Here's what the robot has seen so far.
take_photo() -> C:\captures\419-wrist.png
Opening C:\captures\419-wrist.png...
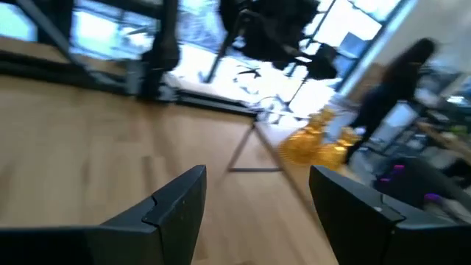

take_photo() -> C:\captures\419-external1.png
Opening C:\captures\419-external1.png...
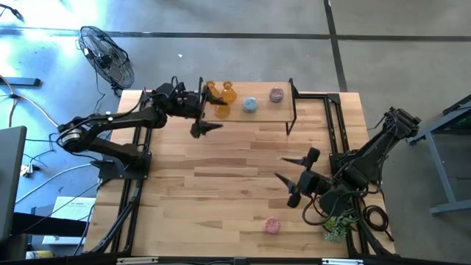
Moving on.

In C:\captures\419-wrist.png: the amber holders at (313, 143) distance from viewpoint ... 457 mm
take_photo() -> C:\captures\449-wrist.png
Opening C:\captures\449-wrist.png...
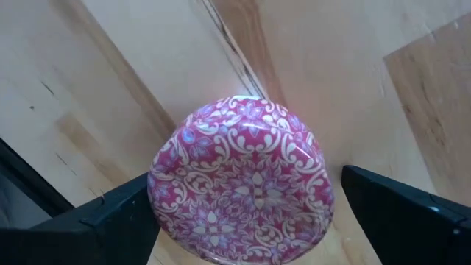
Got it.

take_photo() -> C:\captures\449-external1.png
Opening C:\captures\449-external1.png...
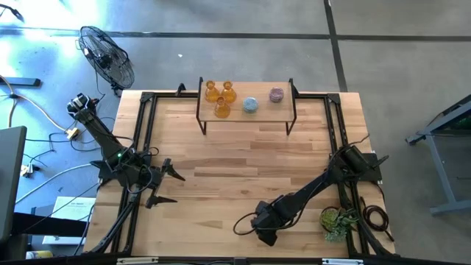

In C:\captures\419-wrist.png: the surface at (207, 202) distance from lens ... 482 mm
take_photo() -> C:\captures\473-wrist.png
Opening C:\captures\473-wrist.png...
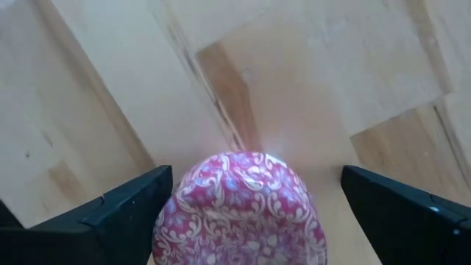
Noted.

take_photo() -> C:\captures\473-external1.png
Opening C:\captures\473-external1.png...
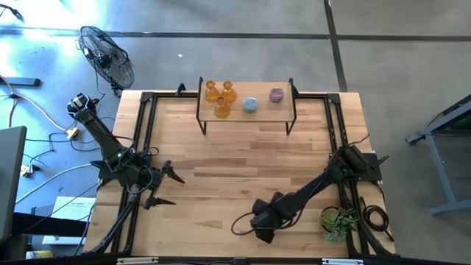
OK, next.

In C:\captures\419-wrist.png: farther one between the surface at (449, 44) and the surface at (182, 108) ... The surface at (449, 44)
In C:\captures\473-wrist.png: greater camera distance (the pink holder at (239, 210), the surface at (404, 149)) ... The surface at (404, 149)
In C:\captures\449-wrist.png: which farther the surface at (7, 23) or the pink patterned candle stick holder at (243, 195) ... The surface at (7, 23)
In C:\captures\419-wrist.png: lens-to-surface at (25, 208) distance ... 331 mm
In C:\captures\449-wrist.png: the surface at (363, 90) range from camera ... 93 mm
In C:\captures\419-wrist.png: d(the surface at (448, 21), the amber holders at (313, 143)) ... 5416 mm
